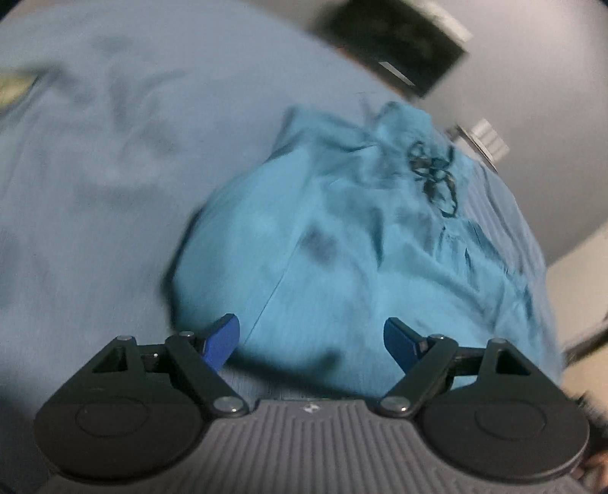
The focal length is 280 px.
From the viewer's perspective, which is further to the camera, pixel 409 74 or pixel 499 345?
pixel 409 74

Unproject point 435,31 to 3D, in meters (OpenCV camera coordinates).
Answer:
(0.796, -1.396, 1.223)

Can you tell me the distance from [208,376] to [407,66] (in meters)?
1.965

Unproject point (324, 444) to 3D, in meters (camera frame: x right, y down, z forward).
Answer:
(0.003, 0.039, 0.048)

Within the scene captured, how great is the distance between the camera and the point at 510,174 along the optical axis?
5.823 feet

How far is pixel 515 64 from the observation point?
1244mm

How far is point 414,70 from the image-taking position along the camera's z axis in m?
1.446

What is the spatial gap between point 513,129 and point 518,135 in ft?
0.233

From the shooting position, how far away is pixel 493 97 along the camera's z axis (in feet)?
4.811

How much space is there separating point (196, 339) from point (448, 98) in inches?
83.70

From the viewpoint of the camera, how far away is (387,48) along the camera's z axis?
139.7 cm

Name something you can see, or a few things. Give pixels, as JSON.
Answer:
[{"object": "dark printed design", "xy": [433, 174]}, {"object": "grey-blue bedsheet", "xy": [95, 152]}]

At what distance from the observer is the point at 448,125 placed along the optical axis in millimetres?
1709

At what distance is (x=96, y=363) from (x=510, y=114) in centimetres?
237.2

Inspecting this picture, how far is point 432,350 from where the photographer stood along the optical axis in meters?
0.088

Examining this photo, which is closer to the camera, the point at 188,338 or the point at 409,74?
the point at 188,338

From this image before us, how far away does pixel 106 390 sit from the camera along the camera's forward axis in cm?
5.3

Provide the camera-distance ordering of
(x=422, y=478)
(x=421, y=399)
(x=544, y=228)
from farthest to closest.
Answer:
(x=544, y=228)
(x=421, y=399)
(x=422, y=478)
